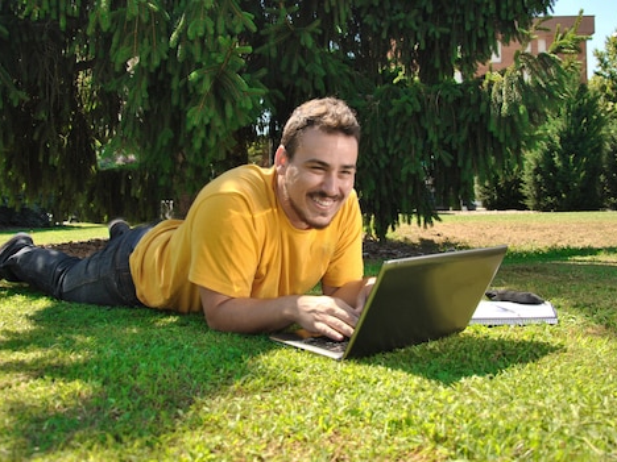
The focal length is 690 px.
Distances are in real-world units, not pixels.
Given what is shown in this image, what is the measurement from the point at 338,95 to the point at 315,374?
511 cm

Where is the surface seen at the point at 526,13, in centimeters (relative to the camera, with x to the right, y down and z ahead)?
(240, -240, 753)

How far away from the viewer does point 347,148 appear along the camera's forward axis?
2.98 m

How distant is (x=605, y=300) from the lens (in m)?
4.53

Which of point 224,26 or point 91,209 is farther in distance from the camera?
point 91,209

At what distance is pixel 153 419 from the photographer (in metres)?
2.14

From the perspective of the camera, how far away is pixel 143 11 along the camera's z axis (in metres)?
5.72

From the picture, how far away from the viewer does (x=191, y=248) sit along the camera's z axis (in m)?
3.21

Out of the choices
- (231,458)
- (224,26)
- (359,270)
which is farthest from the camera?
(224,26)

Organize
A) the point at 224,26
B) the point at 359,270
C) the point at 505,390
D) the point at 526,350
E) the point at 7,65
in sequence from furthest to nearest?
the point at 7,65, the point at 224,26, the point at 359,270, the point at 526,350, the point at 505,390

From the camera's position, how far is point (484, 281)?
2.96 m

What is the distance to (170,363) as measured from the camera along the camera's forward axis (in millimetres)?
2755

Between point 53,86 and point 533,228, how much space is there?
968cm

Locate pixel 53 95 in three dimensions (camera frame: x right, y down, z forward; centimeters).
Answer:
(-268, -143, 734)

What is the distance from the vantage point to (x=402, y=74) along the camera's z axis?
8727 millimetres

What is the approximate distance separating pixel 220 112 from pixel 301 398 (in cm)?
405

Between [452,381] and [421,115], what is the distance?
5145 millimetres

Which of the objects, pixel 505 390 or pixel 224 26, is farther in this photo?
pixel 224 26

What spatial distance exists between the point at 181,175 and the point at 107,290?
10.4ft

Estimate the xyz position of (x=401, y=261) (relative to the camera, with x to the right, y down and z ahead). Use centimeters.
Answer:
(32, 10, 237)

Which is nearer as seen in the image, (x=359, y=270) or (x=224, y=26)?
(x=359, y=270)

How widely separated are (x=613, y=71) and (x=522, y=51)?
1628 inches

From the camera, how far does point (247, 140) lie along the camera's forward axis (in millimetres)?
8478
